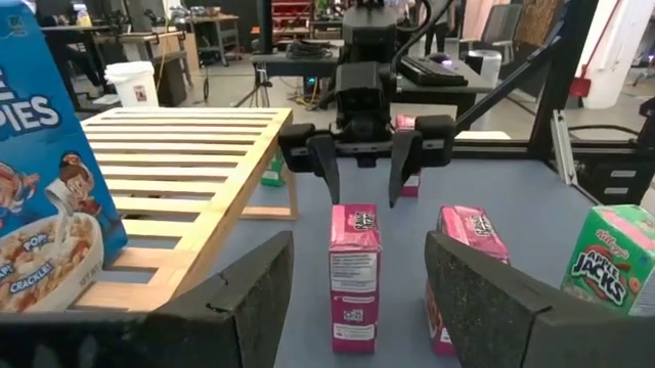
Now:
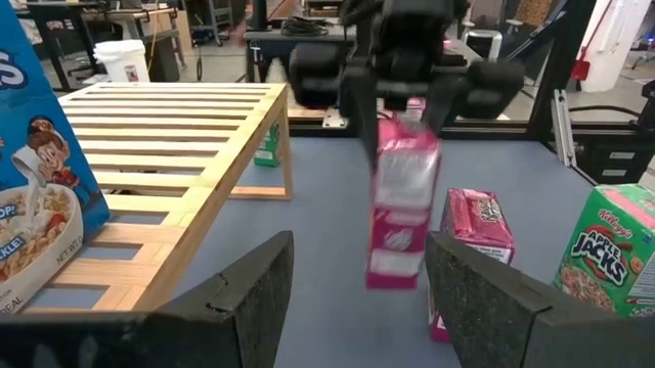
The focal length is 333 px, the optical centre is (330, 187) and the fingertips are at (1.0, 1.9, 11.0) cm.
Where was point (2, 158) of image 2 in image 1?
[37, 191]
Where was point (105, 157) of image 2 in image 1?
[121, 183]
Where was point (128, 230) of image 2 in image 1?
[144, 254]
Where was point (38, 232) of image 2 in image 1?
[64, 258]
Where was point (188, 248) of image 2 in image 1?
[200, 271]
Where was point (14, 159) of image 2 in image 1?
[47, 192]
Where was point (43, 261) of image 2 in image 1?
[67, 285]
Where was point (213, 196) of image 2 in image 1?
[223, 221]
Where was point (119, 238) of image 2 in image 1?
[136, 262]
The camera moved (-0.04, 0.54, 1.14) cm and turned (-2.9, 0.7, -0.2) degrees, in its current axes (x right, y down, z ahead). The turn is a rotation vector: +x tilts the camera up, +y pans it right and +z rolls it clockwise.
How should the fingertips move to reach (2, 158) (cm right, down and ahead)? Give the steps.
Same point in image 1: (37, 191)
Lens distortion: small
With the camera's turn undone = (37, 191) rotated by (2.9, -0.7, 0.2) degrees = (29, 173)
Disparity in x = 29 - 2 = 27 px
Pixels from centre = 29 - 330 = -301 px
Depth = (focal length × move right - pixels from centre × move ahead) / disparity = (333 × (-0.04) - (-301) × 1.14) / 27 = (-13.32 - (-343.14)) / 27 = 329.82 / 27 = 12.2 cm
Right of the camera ≈ -12.2 cm
Down from the camera ≈ -1.1 cm
Offset = (right, down, depth) - fingertips = (-12.2, -1.1, 12.2) - (1.0, 1.9, 11.0) = (-13.2, -3.0, 1.2) cm
If I closed now, would that point be between the fingertips? no
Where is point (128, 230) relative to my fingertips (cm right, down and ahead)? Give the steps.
Same point in image 1: (144, 254)
Lens distortion: small
With the camera's turn undone = (144, 254) rotated by (2.9, -0.7, 0.2) degrees = (140, 236)
Disparity in x = 140 - 128 = 12 px
Pixels from centre = 140 - 330 = -190 px
Depth = (focal length × move right - pixels from centre × move ahead) / disparity = (333 × (-0.04) - (-190) × 1.14) / 12 = (-13.32 - (-216.6)) / 12 = 203.28 / 12 = 16.9 cm
Right of the camera = (x - centre x) × depth / focal length = (128 - 330) × 16.9 / 333 = -10.3 cm
Down from the camera = (y - centre y) × depth / focal length = (230 - 187) × 16.9 / 333 = 2.2 cm
Offset = (right, down, depth) - fingertips = (-10.3, 2.2, 16.9) - (1.0, 1.9, 11.0) = (-11.3, 0.3, 5.9) cm
If I closed now, would that point be between the fingertips? no
